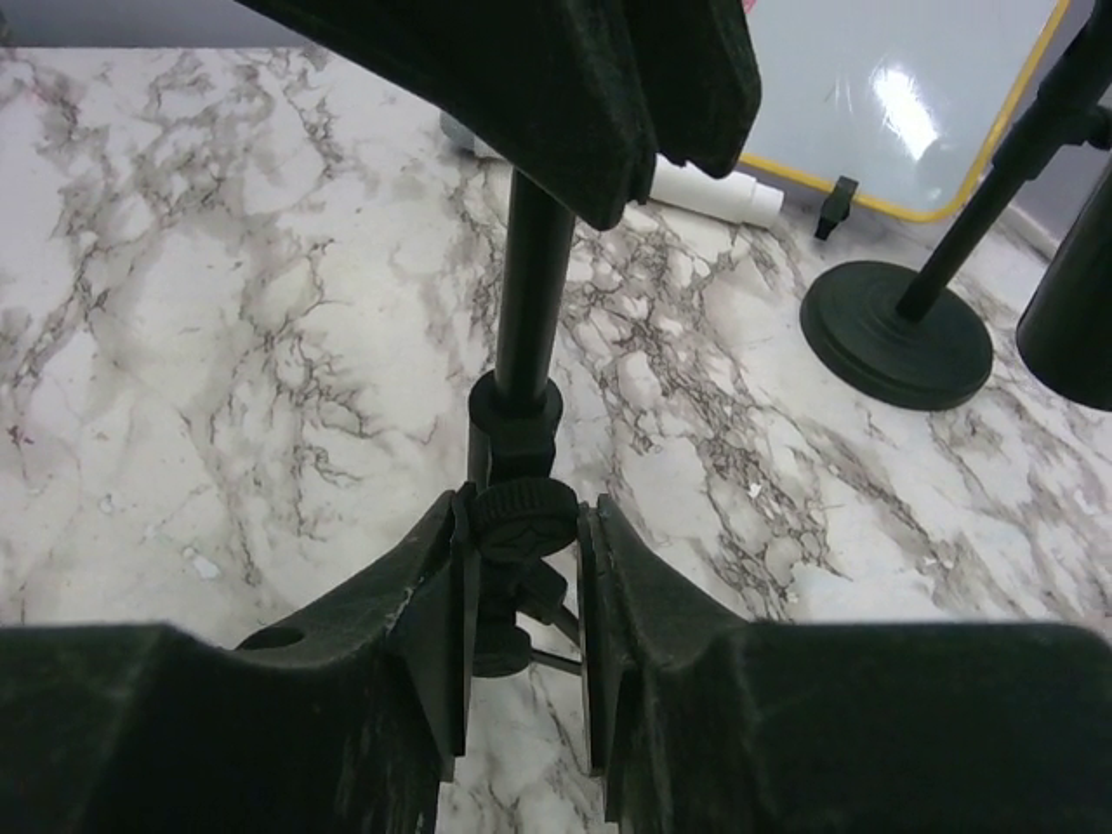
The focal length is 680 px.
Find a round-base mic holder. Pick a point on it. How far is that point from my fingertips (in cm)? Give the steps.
Where the fingertips would meet: pixel (534, 511), depth: about 14.9 cm
Round-base mic holder: pixel (925, 365), depth: about 37.5 cm
Ahead = object depth - fingertip depth = 37.5 - 14.9 = 22.6 cm
Right of the fingertips: about 20.7 cm
Down from the fingertips: about -5.1 cm
Total distance = sqrt(ahead^2 + right^2 + down^2) = sqrt(22.6^2 + 20.7^2 + (-5.1)^2) = 31.1 cm
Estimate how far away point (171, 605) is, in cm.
26.0
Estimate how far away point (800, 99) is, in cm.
44.4
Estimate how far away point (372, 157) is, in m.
0.458
